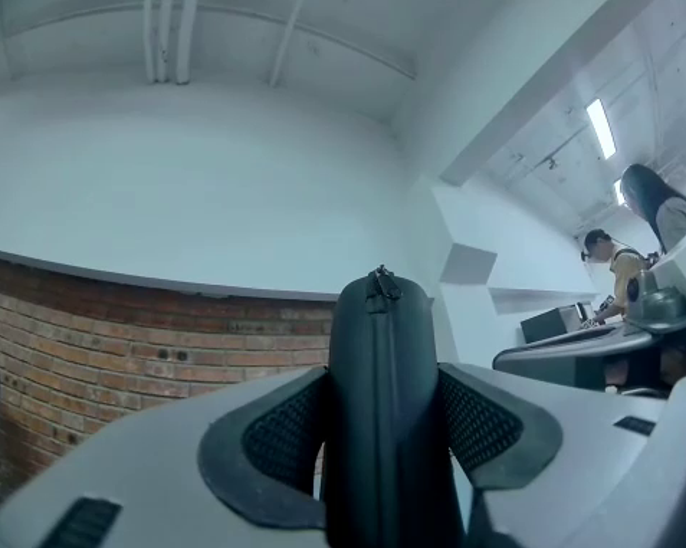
I want the one farther from the camera, the spot at [284, 179] or the case at [386, 439]. -> spot at [284, 179]
Distance of the case at [386, 439] relative to the spot at [511, 223] in inches? Digits only. -> 87.7
So how far is the spot at [397, 307] from the spot at [371, 371] in inches? Digits only. -> 1.2
Compare the spot at [514, 110] with the spot at [371, 371]: which one is closer to the camera? -> spot at [371, 371]
Estimate the distance from the camera to the spot at [453, 305]. (Unit: inches) Digits only. -> 39.6
